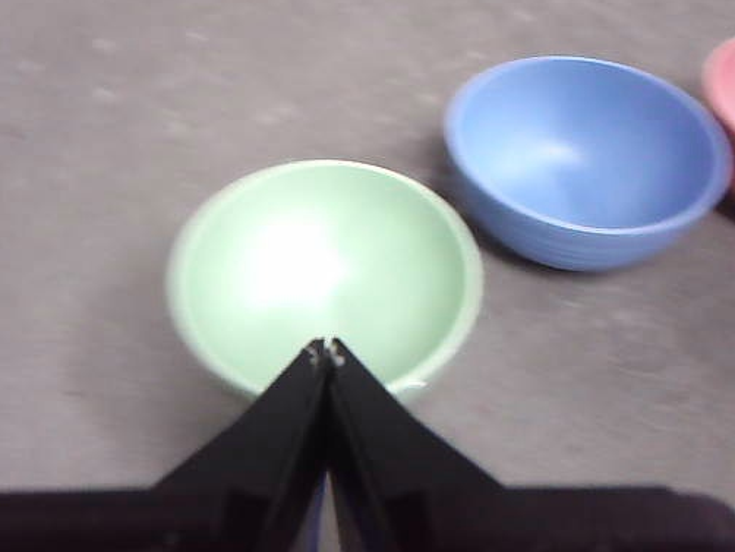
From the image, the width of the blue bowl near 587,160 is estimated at 14.9 cm.
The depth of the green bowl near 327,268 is 39.6 cm.
